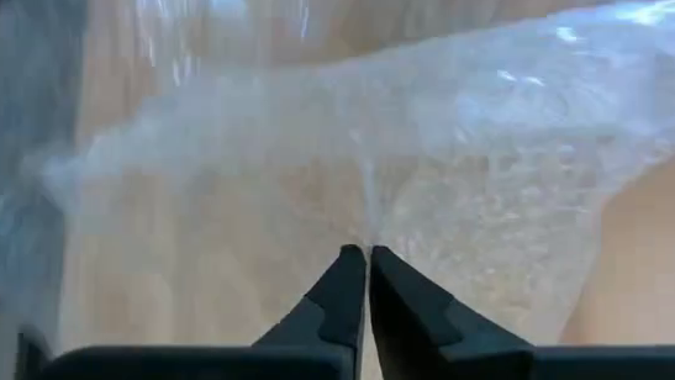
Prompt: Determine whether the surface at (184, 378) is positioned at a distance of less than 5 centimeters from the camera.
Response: yep

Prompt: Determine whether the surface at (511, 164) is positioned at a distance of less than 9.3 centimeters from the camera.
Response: nope

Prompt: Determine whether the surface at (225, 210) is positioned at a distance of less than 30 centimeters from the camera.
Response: yep

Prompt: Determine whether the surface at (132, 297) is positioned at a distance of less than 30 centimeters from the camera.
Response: yep

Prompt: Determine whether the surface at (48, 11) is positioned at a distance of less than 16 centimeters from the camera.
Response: nope

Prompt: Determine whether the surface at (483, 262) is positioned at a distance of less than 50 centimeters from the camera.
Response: yep

